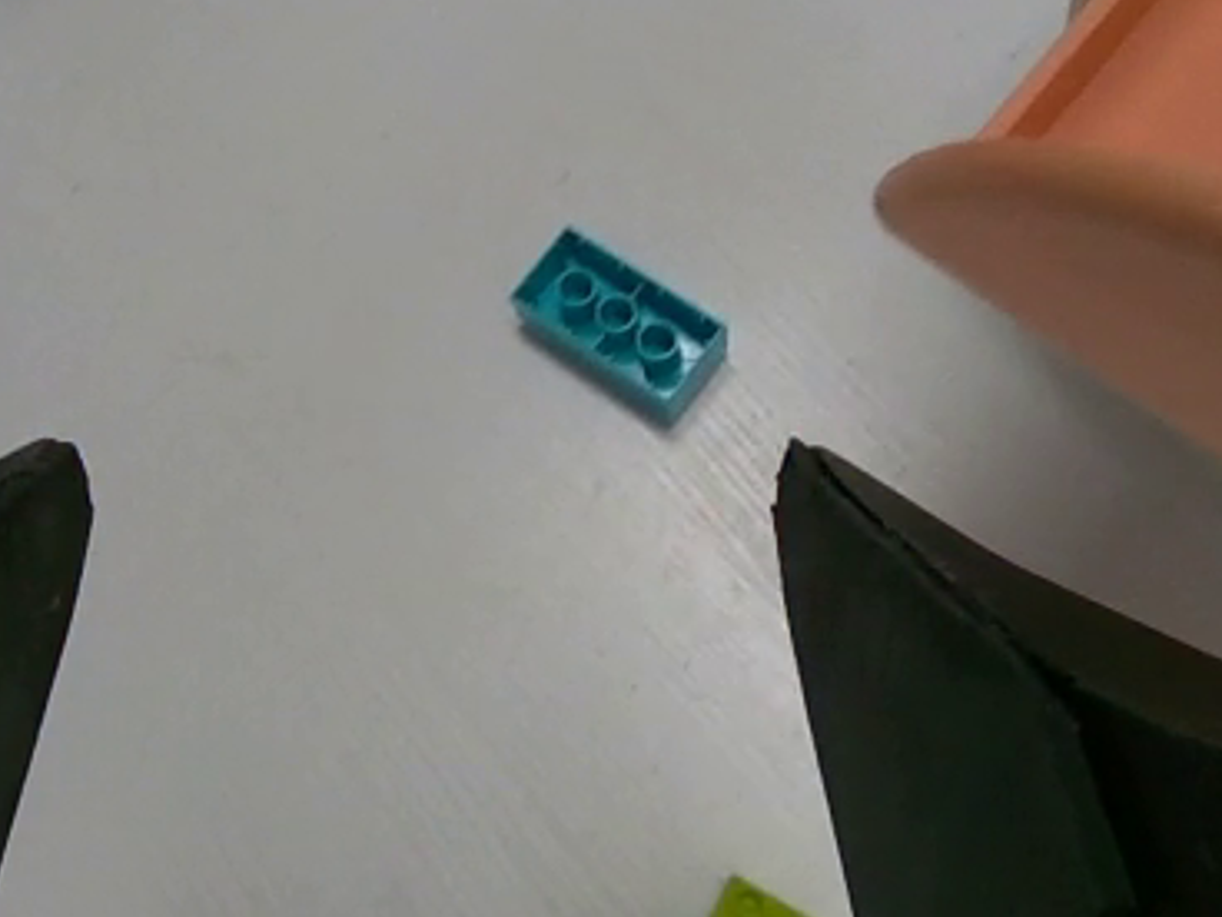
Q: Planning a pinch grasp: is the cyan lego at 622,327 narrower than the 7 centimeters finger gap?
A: yep
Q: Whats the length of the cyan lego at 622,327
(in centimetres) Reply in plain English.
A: Measured end to end, the cyan lego at 622,327 is approximately 7 centimeters.
